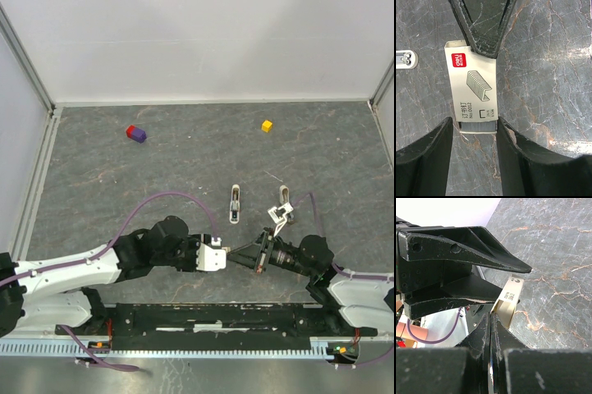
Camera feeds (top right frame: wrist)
1. Jaw opening for the small white staple box at <473, 87>? Reply in plain English.
The small white staple box at <473, 87> is roughly 0.029 m across.
2. please estimate depth for the small white staple box at <473, 87>
Reply in plain English.
The small white staple box at <473, 87> is at a depth of 0.110 m.
